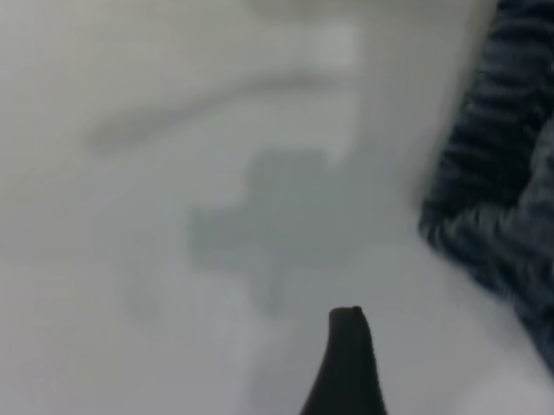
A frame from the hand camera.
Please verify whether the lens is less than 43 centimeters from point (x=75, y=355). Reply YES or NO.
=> YES
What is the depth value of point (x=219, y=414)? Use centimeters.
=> Roughly 17.2 centimeters from the viewpoint.
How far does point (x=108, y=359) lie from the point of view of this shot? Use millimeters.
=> Roughly 170 millimeters.
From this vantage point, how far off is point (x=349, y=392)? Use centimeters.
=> About 9.2 centimeters from the camera.
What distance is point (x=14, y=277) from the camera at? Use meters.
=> Maybe 0.170 meters.
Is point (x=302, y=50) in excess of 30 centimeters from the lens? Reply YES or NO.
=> NO
